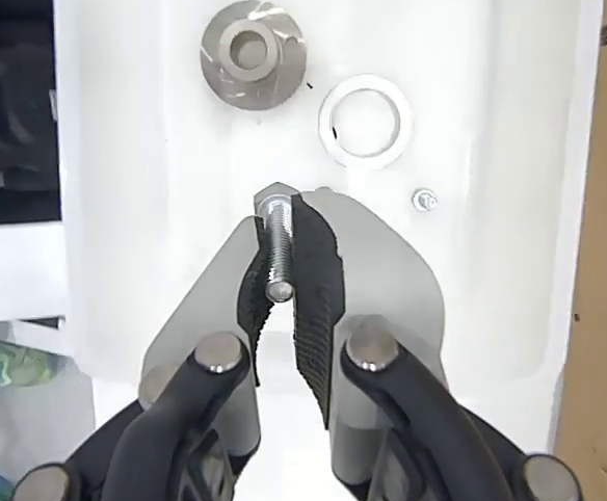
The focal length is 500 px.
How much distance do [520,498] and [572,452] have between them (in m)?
0.26

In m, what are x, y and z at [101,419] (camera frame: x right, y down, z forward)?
(-0.130, 0.106, 0.321)

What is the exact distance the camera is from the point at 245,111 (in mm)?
271

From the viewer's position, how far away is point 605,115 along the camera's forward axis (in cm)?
24.1

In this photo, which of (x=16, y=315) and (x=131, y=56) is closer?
(x=131, y=56)

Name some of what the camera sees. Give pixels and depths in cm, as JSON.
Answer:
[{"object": "flanged metal bushing", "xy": [254, 54], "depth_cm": 24.7}, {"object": "small nut", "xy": [426, 203], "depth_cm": 27.5}, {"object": "threaded bolt", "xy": [278, 248], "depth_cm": 12.4}]

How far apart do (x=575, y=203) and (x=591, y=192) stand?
0.09 metres

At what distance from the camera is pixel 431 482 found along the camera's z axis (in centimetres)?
7.1

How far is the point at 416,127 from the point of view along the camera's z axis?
26.7cm

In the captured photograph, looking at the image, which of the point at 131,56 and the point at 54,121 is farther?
the point at 54,121

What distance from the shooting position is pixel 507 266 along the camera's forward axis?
0.923ft

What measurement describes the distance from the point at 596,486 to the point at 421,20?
261mm

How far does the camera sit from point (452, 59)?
10.16 inches

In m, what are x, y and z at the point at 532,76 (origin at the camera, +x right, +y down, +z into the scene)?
(0.120, -0.093, 0.257)

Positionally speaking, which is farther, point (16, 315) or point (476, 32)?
point (16, 315)

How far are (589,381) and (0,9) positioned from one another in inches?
28.85

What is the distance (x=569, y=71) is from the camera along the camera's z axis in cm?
25.6

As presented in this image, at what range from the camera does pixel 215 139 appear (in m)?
0.28
